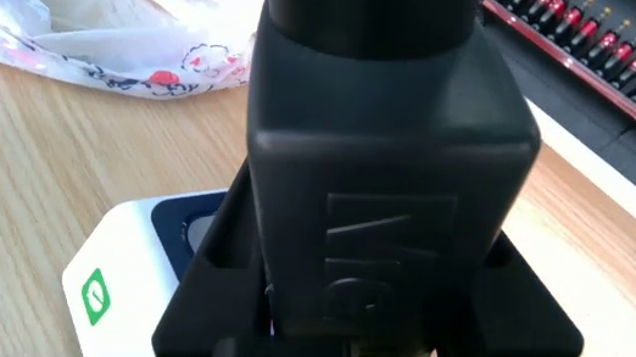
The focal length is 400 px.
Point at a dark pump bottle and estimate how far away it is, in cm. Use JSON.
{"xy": [394, 140], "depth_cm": 4.9}
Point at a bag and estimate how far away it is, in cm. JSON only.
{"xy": [117, 17], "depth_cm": 37.7}
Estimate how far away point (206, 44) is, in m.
0.35
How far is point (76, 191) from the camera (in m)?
0.23
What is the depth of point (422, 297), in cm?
7.1
